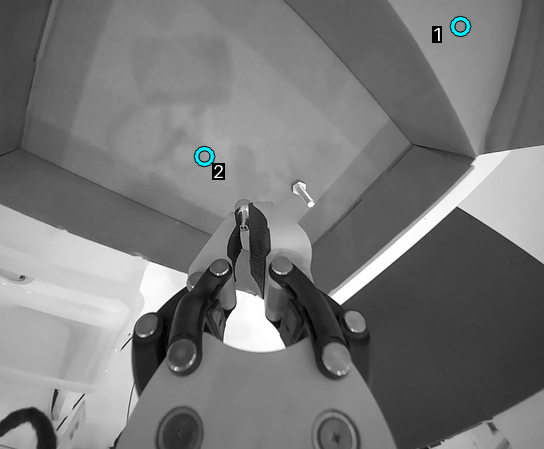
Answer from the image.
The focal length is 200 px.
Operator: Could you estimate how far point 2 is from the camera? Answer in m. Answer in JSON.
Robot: {"result_m": 0.183}
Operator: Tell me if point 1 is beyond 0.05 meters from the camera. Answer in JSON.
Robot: {"result": true}
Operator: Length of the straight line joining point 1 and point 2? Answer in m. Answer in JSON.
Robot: {"result_m": 0.206}
